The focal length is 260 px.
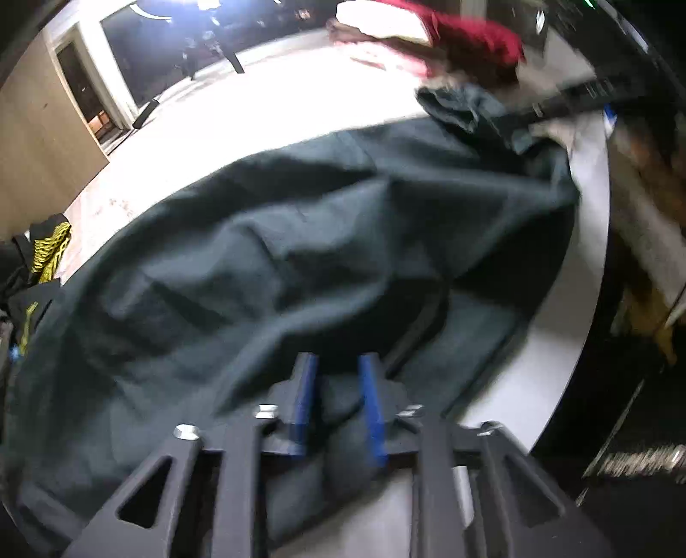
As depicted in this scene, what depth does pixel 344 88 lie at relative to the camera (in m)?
0.262

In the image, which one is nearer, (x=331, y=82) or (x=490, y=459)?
(x=490, y=459)

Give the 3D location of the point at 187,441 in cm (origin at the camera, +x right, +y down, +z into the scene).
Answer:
(-4.2, 4.2, 5.5)

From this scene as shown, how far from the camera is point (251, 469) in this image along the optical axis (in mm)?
50

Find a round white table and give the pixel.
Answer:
(575, 343)

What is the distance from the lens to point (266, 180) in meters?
0.145

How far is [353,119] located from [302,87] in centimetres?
12.5

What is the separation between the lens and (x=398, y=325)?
12.5 cm

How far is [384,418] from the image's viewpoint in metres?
0.071

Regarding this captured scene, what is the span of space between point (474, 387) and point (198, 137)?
1.184ft

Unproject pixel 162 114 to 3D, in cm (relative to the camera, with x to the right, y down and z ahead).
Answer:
(-32.9, -32.0, 32.4)

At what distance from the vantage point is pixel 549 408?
10.7cm

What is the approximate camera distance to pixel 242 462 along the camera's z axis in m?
0.052

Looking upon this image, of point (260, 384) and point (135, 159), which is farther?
point (135, 159)

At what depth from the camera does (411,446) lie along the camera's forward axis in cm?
6.3

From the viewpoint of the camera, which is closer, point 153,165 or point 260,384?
point 260,384

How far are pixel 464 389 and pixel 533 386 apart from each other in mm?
50

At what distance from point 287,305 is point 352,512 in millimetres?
112
